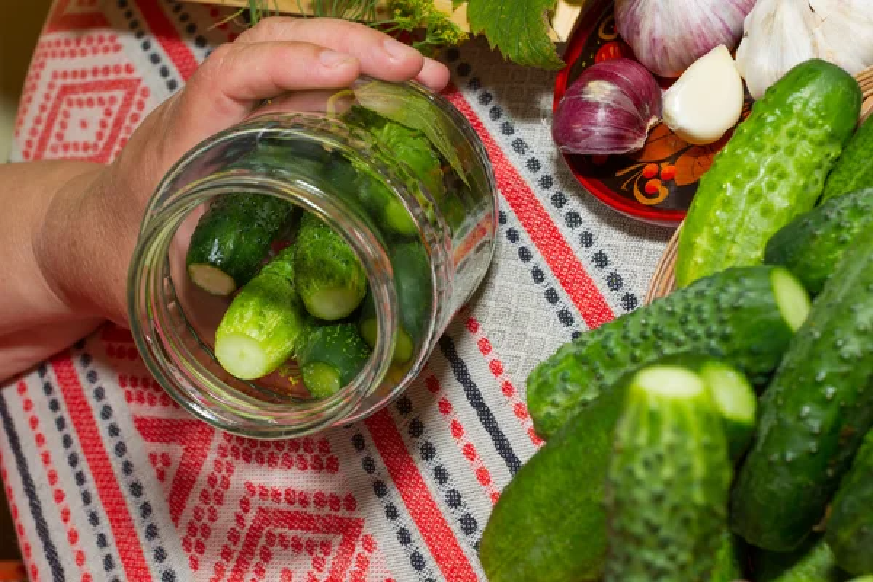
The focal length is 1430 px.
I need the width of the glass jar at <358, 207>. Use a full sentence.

The width across the glass jar at <358, 207> works out to 10.4 cm.

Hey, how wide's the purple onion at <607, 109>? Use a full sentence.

For the purple onion at <607, 109>, the width is 3.5 cm.

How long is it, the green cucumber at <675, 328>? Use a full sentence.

At full length, the green cucumber at <675, 328> measures close to 9.1 cm.

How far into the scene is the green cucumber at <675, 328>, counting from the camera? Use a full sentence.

The distance from the camera to the green cucumber at <675, 328> is 44.6 cm.

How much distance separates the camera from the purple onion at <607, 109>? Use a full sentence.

The camera sees the purple onion at <607, 109> at a depth of 52.6 cm.

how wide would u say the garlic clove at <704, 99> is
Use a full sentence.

The real width of the garlic clove at <704, 99> is roughly 2.7 cm.

